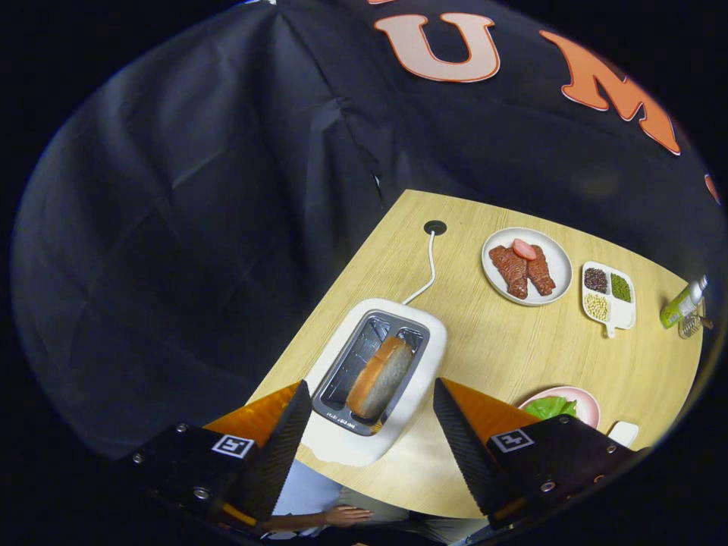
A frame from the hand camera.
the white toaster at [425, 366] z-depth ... 8.7 inches.
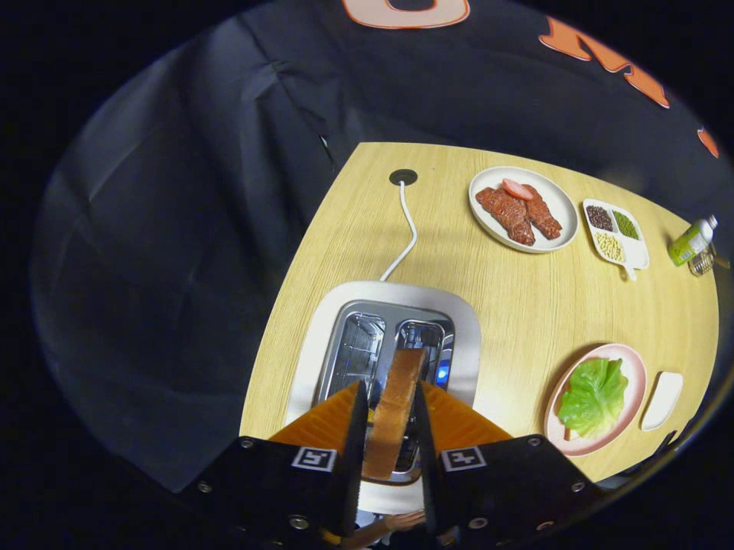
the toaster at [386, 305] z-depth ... 7.0 inches.
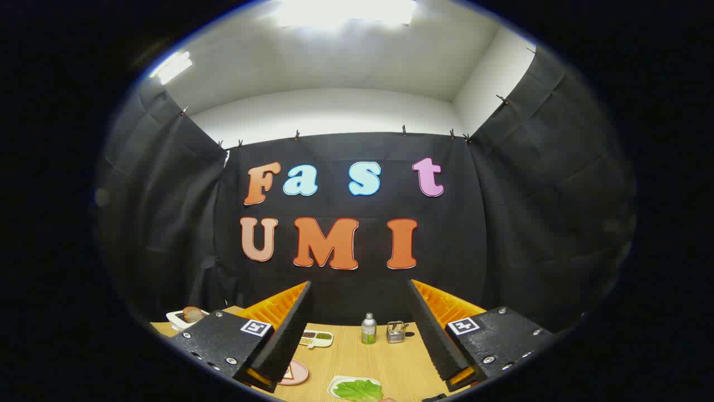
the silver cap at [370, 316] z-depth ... 22.7 inches.
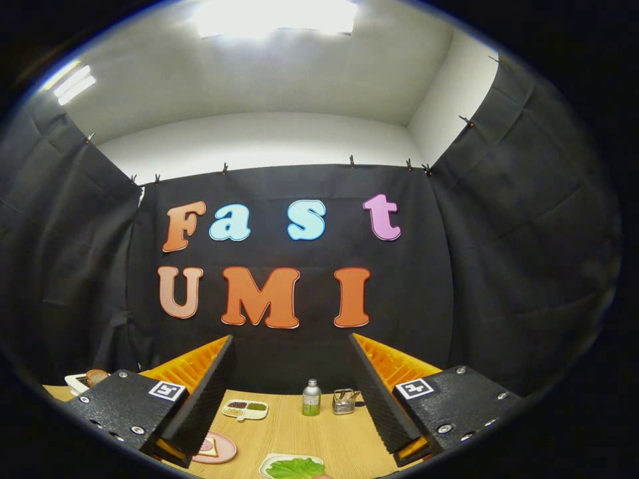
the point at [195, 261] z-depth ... 38.7 inches.
